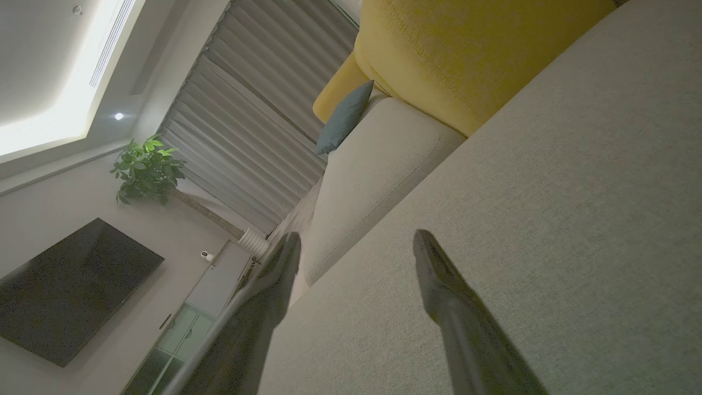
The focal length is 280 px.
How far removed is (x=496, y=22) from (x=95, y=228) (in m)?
3.380

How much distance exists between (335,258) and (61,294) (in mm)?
2562

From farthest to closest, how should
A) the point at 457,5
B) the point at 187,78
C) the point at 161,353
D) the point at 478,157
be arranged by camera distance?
the point at 187,78, the point at 161,353, the point at 457,5, the point at 478,157

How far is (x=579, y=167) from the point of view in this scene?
0.229 m

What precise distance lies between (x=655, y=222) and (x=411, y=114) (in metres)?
0.818

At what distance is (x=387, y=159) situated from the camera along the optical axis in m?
0.745

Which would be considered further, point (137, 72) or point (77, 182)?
point (137, 72)

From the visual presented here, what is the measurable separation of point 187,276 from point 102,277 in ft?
2.468

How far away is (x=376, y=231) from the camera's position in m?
0.475

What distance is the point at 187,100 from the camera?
3.731 metres

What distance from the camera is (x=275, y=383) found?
0.390 meters

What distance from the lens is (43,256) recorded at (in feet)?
6.844

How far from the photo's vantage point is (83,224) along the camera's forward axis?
8.402 ft

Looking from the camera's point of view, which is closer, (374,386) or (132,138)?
(374,386)

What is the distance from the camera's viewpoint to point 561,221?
209 millimetres

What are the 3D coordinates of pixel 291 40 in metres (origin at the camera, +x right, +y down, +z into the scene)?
(-0.714, -1.874, 3.467)

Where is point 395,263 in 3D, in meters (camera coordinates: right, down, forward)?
(0.056, 0.082, 0.341)

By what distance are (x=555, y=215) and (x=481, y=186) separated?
0.102 m

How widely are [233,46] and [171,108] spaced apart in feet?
3.892

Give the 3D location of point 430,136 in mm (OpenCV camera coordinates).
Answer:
(191, -145, 681)

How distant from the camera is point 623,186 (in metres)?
0.189

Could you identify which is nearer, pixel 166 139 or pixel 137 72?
pixel 137 72

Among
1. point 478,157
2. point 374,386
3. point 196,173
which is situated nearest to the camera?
point 374,386
